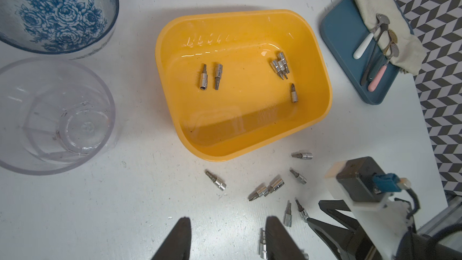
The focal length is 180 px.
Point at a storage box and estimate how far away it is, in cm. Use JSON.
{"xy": [242, 113], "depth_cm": 30.0}
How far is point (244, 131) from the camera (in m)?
0.291
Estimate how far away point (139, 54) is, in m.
0.256
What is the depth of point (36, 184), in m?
0.196
